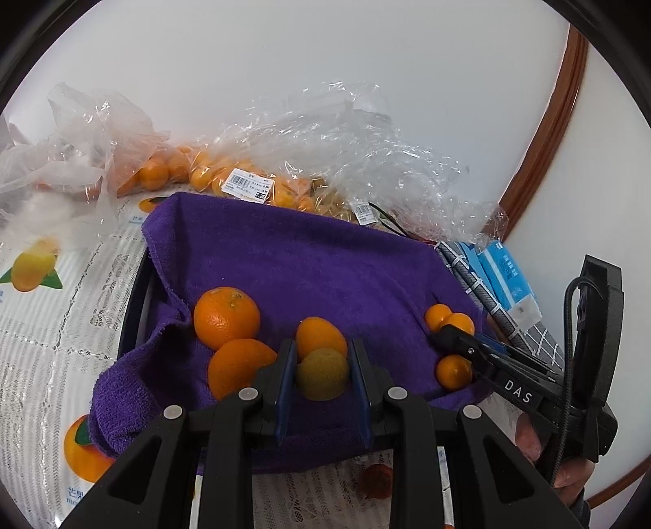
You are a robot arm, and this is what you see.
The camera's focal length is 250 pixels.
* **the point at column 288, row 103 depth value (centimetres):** 30.0
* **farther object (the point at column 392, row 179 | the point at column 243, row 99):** point at column 392, row 179
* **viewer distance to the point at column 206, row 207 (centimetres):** 20.3
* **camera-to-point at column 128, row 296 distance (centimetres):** 14.3
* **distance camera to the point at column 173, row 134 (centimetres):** 27.8
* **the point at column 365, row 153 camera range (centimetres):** 35.8
